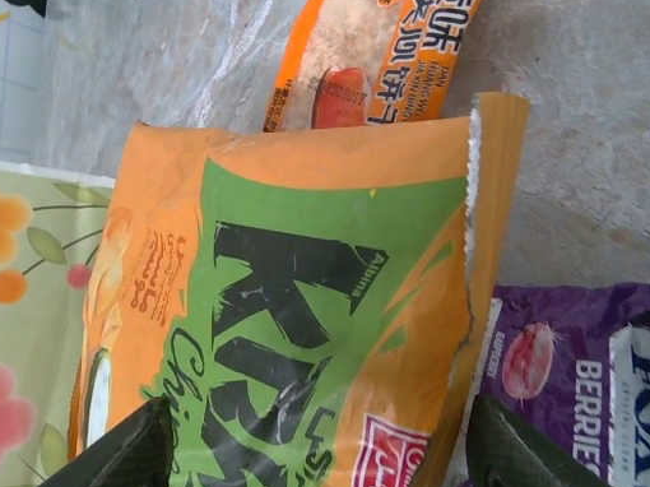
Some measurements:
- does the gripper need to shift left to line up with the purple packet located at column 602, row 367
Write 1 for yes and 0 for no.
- 0
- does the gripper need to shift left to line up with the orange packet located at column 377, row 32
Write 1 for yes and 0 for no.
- 0
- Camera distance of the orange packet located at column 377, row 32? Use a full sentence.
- The orange packet located at column 377, row 32 is at a depth of 15.7cm.
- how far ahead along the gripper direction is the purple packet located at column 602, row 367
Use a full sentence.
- Along the tool axis, the purple packet located at column 602, row 367 sits beyond the tool tip by 1.2cm.
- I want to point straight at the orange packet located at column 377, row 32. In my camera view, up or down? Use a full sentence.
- Aiming the end effector at the orange packet located at column 377, row 32 requires, in the camera image, a move up.
